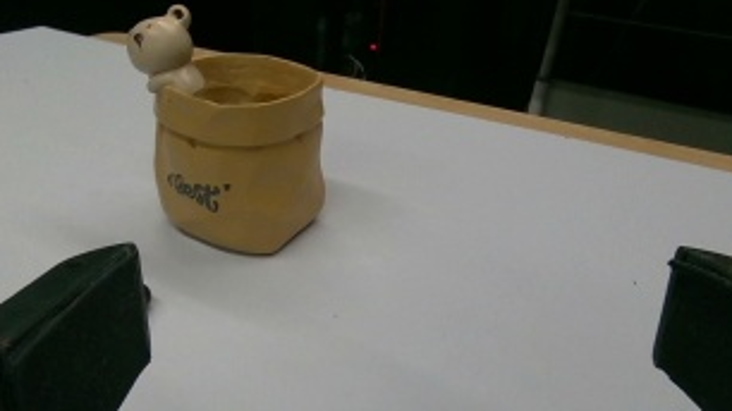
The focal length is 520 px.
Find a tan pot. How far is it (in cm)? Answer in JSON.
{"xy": [240, 132], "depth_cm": 21.4}
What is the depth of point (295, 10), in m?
1.491
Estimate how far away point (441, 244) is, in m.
0.268
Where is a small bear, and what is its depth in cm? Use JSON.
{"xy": [159, 37], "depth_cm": 21.5}
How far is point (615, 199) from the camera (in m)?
0.315
